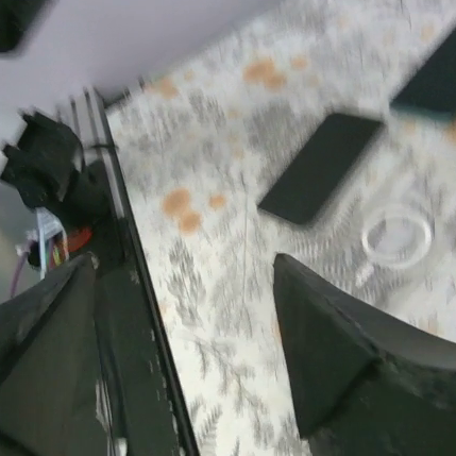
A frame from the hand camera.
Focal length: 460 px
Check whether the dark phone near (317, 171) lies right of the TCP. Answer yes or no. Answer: yes
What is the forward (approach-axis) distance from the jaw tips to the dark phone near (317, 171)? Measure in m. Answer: 0.240
